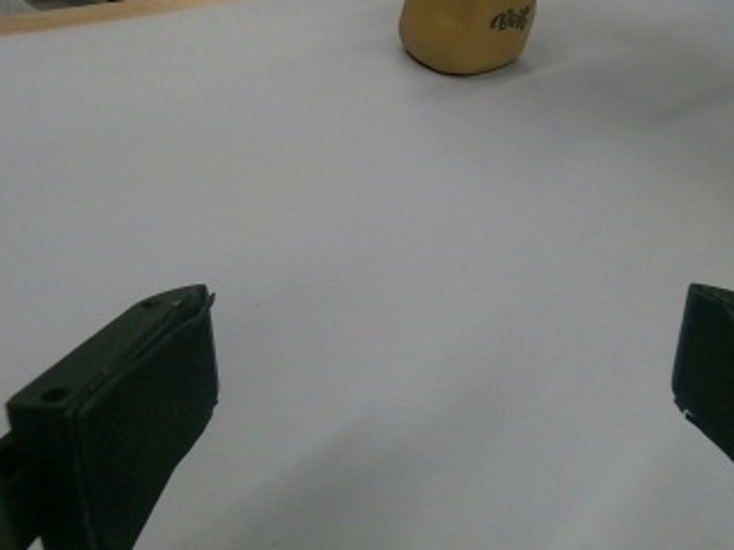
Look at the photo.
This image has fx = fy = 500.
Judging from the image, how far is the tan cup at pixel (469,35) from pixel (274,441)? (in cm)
25.0 cm
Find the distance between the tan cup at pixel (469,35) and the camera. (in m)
0.284 m
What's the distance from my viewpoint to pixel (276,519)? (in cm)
12.5 cm
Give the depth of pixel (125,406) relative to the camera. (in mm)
67 mm
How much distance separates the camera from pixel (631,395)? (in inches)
6.0 in
